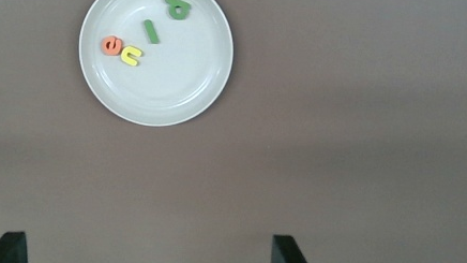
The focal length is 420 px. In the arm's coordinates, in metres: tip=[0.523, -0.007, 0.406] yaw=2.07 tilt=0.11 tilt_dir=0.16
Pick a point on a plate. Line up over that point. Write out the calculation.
Plate: at (179, 75)
Where the gripper would land: (180, 71)
Gap right in the image ≈ -0.001 m
Gap up in the image ≈ -0.005 m
Image right, in the arm's axes = (cos(yaw), sin(yaw)) = (cos(2.07), sin(2.07)) = (-0.479, 0.878)
Image up, in the arm's axes = (-sin(yaw), cos(yaw)) = (-0.878, -0.479)
Move = gap right × image right + gap up × image up = -0.001 × (-0.479, 0.878) + (-0.005) × (-0.878, -0.479) = (0.005, 0.002) m
New position = tip + move = (0.523, -0.007) + (0.005, 0.002) = (0.528, -0.005) m
Distance to move = √(0.005² + 0.002²) = 0.005 m
Lined up to begin with (within 0.02 m)? 0.005 < 0.02, so yes
